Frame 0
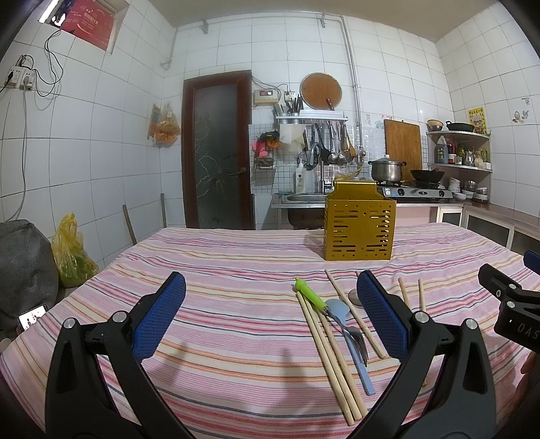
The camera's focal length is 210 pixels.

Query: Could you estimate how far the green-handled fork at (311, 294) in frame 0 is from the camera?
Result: 0.28 metres
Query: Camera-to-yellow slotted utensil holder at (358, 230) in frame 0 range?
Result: 0.40 metres
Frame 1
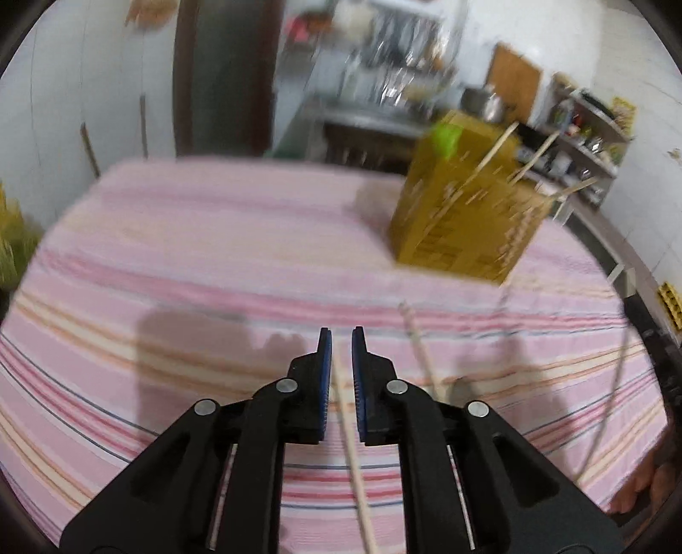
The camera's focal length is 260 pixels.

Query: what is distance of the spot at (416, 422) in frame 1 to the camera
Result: 0.06 metres
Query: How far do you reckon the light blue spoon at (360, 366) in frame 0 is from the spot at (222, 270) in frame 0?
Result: 0.29 metres
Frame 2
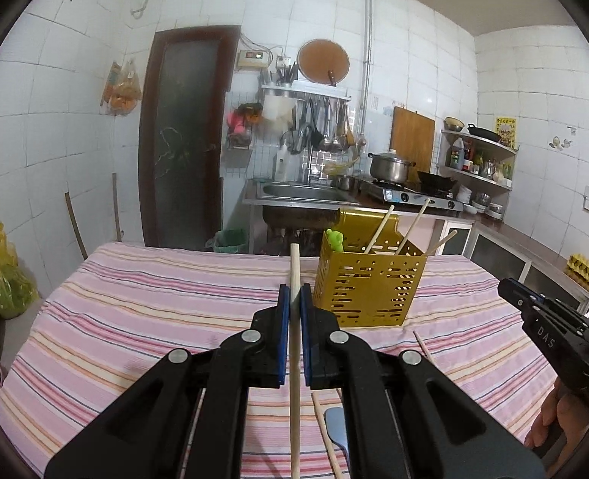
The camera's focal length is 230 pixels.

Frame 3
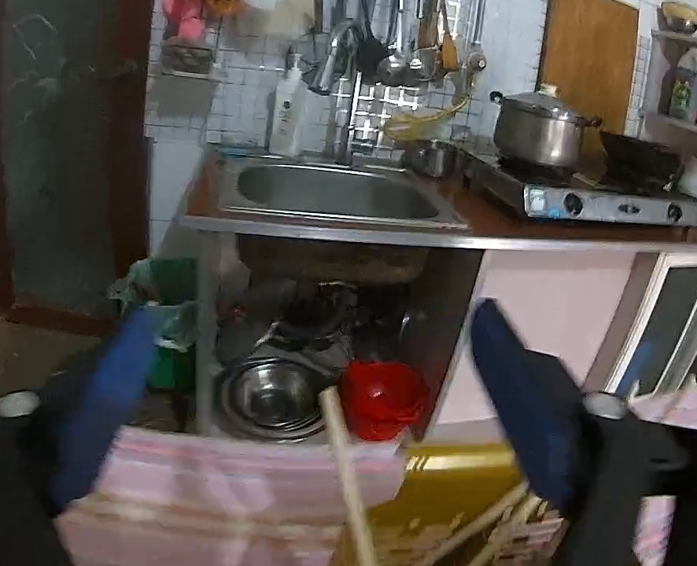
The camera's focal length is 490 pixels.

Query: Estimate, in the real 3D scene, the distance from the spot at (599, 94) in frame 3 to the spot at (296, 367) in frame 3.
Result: 1.35 metres
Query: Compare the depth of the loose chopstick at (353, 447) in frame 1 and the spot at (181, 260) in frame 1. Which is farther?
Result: The spot at (181, 260) in frame 1
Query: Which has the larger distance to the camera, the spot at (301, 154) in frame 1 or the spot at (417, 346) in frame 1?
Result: The spot at (301, 154) in frame 1
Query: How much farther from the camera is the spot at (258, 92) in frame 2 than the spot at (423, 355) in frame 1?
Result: 1.10 metres
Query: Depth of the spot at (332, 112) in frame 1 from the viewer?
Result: 0.83 metres
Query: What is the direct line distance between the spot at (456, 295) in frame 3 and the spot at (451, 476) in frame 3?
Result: 0.92 metres
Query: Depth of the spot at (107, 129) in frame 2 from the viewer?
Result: 1.13 metres
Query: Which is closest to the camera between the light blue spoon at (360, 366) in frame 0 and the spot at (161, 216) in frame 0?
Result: The light blue spoon at (360, 366) in frame 0
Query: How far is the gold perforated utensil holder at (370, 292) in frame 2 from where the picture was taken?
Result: 0.32 metres
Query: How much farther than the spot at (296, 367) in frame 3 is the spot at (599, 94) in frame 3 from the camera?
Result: 0.21 metres
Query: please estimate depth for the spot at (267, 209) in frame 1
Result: 0.31 metres
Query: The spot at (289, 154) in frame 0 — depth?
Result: 1.67 metres
